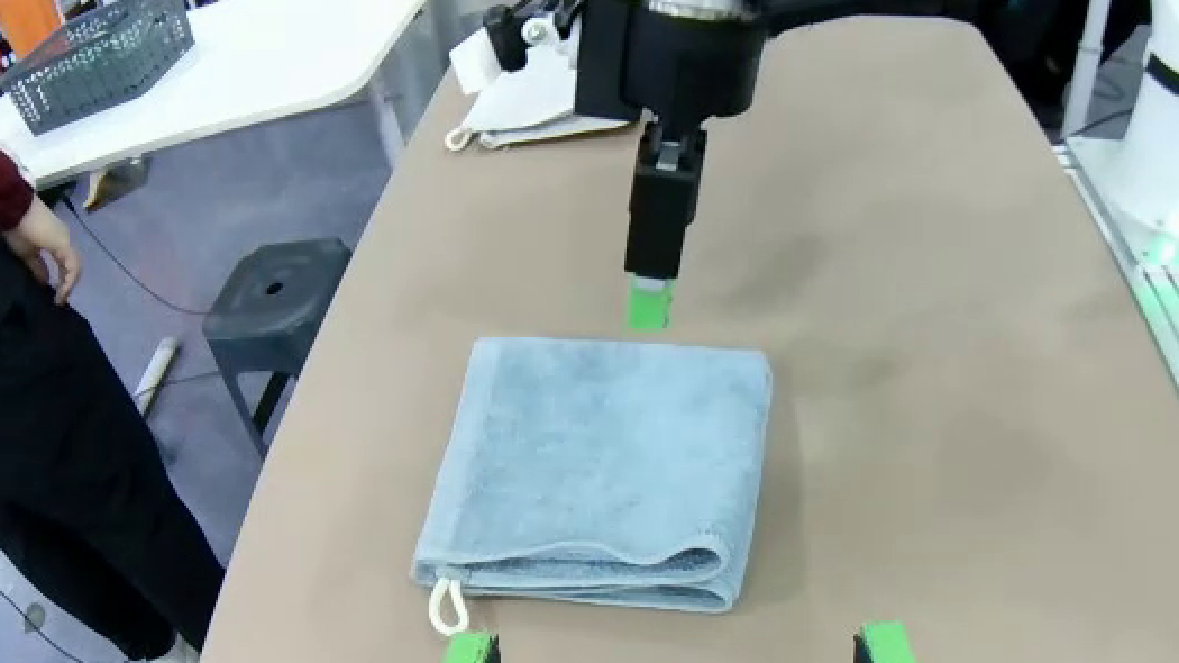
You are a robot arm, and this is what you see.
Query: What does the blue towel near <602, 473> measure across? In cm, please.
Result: 17.9
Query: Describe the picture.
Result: A folded light blue cloth lies on a tan table beneath a black robot arm with a green tip, with a stool and a person standing to the left.
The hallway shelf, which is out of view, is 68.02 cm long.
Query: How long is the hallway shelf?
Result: 68.02 cm
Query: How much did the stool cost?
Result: The photo doesn't show what the stool cost.
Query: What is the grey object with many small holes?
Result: A plastic basket
